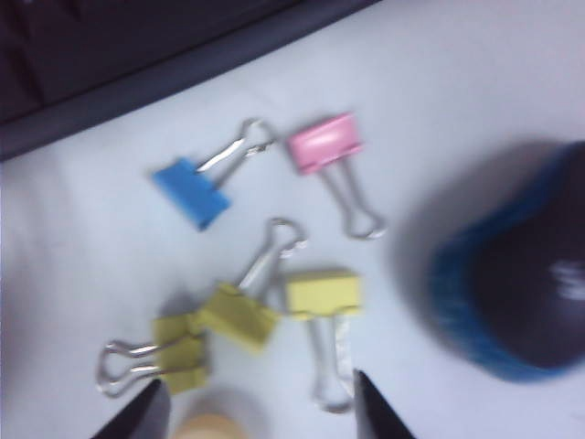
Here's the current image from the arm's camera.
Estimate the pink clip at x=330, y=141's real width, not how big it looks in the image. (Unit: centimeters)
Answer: 1.5 centimeters
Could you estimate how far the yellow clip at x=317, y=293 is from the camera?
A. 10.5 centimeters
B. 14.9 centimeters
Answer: B
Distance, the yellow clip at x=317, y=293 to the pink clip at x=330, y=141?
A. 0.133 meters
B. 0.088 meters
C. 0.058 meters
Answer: C
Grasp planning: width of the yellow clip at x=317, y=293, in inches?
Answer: 0.6 inches
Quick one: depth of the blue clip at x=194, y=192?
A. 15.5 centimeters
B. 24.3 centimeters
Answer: A
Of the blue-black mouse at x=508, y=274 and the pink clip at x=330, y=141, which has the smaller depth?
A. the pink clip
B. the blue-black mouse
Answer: B
